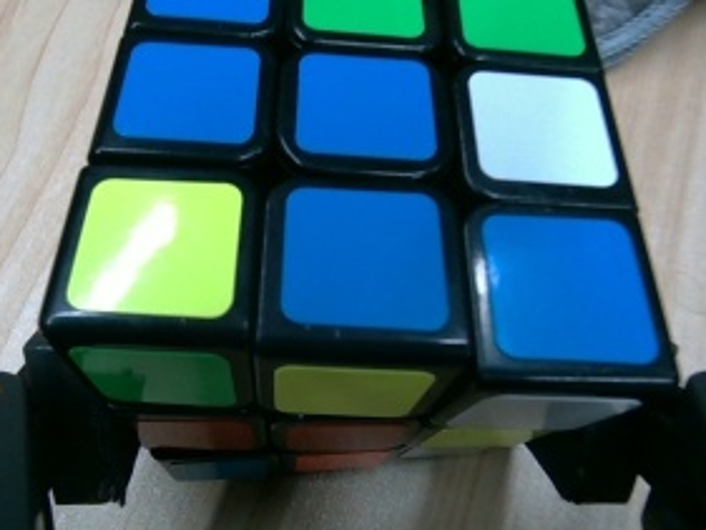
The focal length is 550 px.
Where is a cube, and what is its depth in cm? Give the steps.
Location: (363, 320)
Opposite edges: (262, 298), (463, 298)
Apparent size = 463 − 262 = 201 px
Actual size ≈ 1.8 cm
Depth = focal length × actual size ÷ apparent size = 550 × 1.8 ÷ 201 = 4.9 cm
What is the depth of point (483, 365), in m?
0.048
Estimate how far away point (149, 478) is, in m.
0.100
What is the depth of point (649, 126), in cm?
12.6
